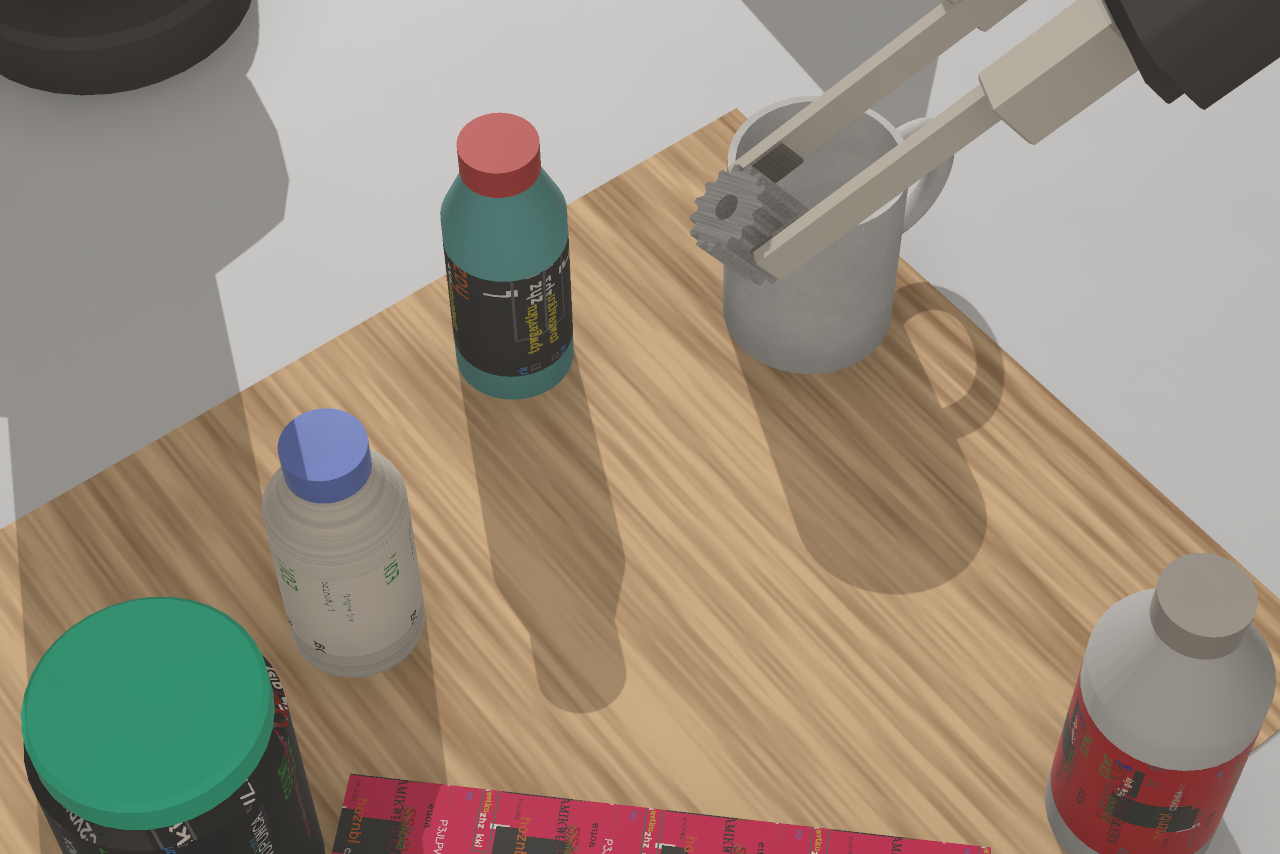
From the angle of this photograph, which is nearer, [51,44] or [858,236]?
[858,236]

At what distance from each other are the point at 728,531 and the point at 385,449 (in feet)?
0.456

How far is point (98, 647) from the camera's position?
0.696 meters

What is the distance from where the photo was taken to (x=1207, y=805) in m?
0.741

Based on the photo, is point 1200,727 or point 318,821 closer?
point 1200,727

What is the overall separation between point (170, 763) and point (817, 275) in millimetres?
323

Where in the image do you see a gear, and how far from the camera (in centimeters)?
(741, 218), 65.6 centimeters

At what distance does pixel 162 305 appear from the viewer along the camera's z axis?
93.9cm

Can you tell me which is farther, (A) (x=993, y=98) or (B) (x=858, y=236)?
(B) (x=858, y=236)

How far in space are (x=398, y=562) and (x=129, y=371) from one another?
0.618 feet

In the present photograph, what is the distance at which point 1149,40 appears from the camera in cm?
57.3

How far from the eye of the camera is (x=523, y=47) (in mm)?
1026

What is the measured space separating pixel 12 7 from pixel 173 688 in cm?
42.4

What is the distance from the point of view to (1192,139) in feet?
3.249

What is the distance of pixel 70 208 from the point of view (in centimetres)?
97.0

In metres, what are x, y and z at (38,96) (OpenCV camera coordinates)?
(-0.266, -0.146, 1.010)

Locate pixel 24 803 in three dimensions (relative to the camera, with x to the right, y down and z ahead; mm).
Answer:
(-217, 132, 804)

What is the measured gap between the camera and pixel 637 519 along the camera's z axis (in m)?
0.873
